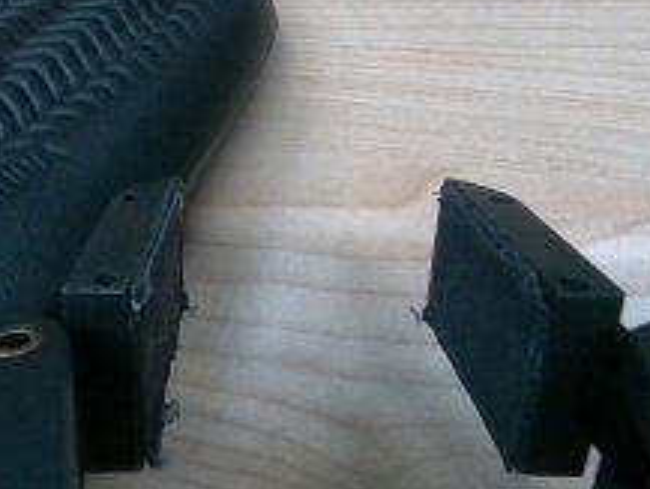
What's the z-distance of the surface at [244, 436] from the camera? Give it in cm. Roughly 14 centimetres from the viewpoint.
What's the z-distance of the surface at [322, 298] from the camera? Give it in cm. Roughly 15 centimetres from the viewpoint.
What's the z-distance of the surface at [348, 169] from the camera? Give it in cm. Roughly 17 centimetres from the viewpoint.
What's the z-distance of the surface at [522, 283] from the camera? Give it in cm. Roughly 8 centimetres from the viewpoint.
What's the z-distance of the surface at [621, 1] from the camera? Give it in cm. Roughly 20 centimetres from the viewpoint.
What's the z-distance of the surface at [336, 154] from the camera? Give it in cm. Roughly 17 centimetres from the viewpoint.
